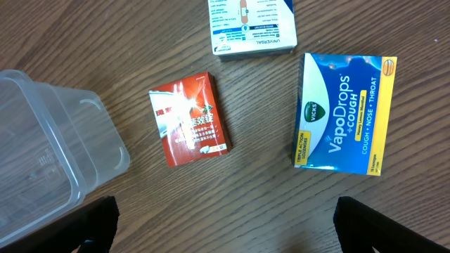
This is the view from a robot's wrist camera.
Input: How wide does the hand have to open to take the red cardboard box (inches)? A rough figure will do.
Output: 3 in
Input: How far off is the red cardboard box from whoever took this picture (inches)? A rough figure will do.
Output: 9 in
